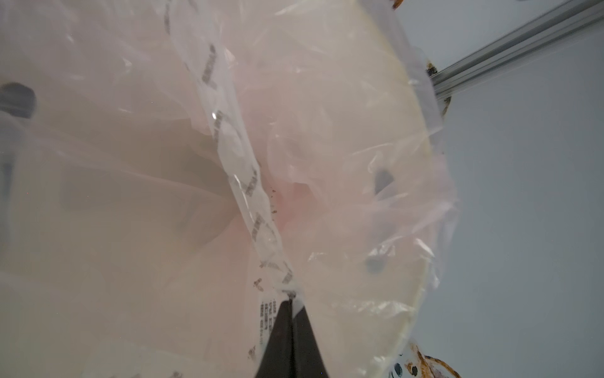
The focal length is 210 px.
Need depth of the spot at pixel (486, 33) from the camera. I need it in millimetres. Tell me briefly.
The spot at pixel (486, 33) has a depth from the camera of 326 millimetres.

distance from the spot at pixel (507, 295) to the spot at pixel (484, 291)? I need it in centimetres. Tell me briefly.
From the spot at pixel (507, 295) to the spot at pixel (484, 291) it is 2.8 centimetres.

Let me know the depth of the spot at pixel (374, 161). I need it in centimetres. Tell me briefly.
In this image, the depth of the spot at pixel (374, 161) is roughly 10.5 centimetres.

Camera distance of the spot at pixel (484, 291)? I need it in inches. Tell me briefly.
From the lens, the spot at pixel (484, 291) is about 13.1 inches away.

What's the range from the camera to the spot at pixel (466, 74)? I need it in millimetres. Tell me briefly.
Seen from the camera, the spot at pixel (466, 74) lies at a depth of 375 millimetres.

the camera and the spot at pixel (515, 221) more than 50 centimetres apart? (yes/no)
no

